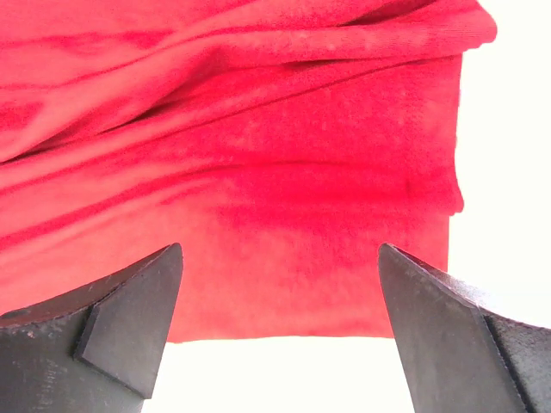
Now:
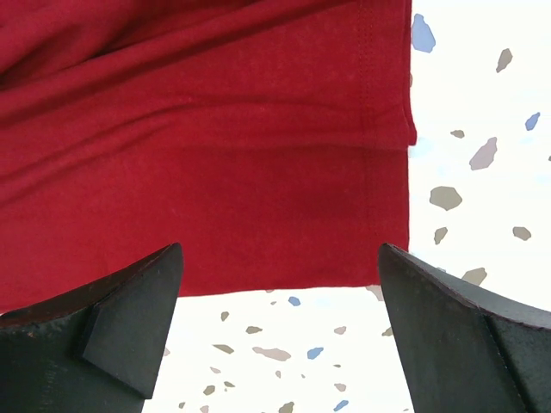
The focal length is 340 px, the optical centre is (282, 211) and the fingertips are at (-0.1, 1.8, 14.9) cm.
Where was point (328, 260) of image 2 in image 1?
[364, 311]
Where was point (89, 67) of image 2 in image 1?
[132, 128]
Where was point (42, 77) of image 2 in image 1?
[86, 138]
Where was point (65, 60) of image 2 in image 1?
[111, 124]
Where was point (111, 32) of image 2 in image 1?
[159, 99]
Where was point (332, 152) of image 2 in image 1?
[375, 212]
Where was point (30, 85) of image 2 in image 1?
[72, 145]
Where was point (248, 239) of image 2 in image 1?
[284, 290]
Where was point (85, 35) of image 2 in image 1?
[133, 103]
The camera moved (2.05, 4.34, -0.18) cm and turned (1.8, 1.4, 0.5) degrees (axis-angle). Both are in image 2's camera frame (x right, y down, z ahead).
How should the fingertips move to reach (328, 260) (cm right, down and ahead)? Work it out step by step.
Match in image 1: (364, 311)
Lens distortion: small
With the camera's turn undone = (364, 311) rotated by (-1.8, -1.4, -0.5) degrees = (357, 321)
Disparity in y = 321 - 260 = 61 px
Pixels from centre = 321 - 211 = 110 px
Depth = (focal length · move down - pixels from centre · move ahead) / disparity = (340 · 4.34 - 110 · (-0.18)) / 61 = (1475.6 - (-19.8)) / 61 = 1495.4 / 61 = 24.5 cm
Right of the camera = (x - centre x) · depth / focal length = (328 - 282) · 24.5 / 340 = 3.3 cm
Down from the camera = (y - centre y) · depth / focal length = (260 - 211) · 24.5 / 340 = 3.5 cm
From the fingertips = (right, down, depth) - fingertips = (3.3, 3.5, 24.5) - (-0.1, 1.8, 14.9) = (3.4, 1.7, 9.6) cm
Would closing now pinch that exact spot? no
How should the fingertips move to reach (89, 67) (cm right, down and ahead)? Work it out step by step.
Match in image 1: (132, 128)
Lens distortion: small
With the camera's turn undone = (132, 128) rotated by (-1.8, -1.4, -0.5) degrees = (122, 140)
Disparity in y = 140 - 67 = 73 px
Pixels from centre = 140 - 211 = -71 px
Depth = (focal length · move down - pixels from centre · move ahead) / disparity = (340 · 4.34 - (-71) · (-0.18)) / 73 = (1475.6 - 12.78) / 73 = 1462.82 / 73 = 20.0 cm
Right of the camera ≈ -11.5 cm
Down from the camera ≈ -8.7 cm
From the fingertips = (right, down, depth) - fingertips = (-11.5, -8.7, 20.0) - (-0.1, 1.8, 14.9) = (-11.4, -10.5, 5.1) cm
Would closing now pinch that exact spot? no
